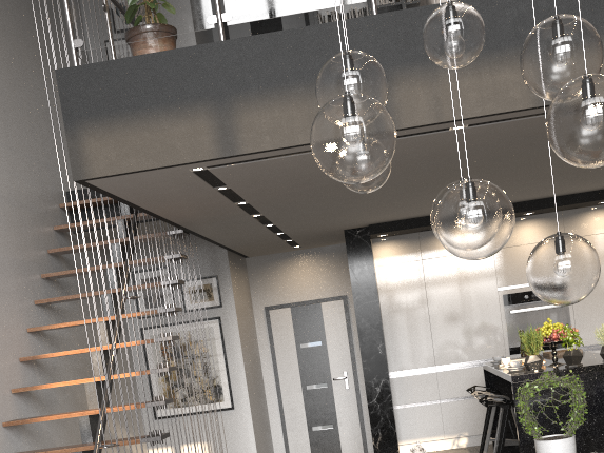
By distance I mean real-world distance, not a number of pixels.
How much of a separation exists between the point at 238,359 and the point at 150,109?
4.86 meters

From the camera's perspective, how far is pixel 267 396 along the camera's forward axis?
35.5 ft

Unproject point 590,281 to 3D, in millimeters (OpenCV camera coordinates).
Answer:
(929, 175, 2979)

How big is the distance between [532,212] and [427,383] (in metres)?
2.03

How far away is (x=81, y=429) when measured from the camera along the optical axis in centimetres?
633

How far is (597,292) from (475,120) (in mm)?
4975

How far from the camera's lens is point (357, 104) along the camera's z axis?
254 cm

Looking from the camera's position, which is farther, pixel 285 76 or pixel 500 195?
pixel 285 76

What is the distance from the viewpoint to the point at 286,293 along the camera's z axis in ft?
35.8

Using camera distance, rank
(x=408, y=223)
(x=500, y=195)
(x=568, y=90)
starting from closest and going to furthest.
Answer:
(x=568, y=90) → (x=500, y=195) → (x=408, y=223)

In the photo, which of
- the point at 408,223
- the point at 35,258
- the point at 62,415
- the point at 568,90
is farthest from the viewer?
the point at 408,223

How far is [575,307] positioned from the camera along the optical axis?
9.53 metres

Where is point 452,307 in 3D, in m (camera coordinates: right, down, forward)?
(1.57, 0.83, 9.66)

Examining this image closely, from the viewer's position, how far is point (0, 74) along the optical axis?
777 centimetres

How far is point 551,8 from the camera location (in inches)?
201

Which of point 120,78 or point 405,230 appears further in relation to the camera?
point 405,230

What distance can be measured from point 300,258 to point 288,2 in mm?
5826

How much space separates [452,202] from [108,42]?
3.18 m

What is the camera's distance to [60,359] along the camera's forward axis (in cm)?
776

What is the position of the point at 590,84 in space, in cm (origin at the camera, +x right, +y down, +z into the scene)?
(74, -35, 247)

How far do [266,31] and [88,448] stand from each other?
6.40m

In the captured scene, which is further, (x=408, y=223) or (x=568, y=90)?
(x=408, y=223)

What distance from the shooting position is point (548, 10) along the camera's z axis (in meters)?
5.10
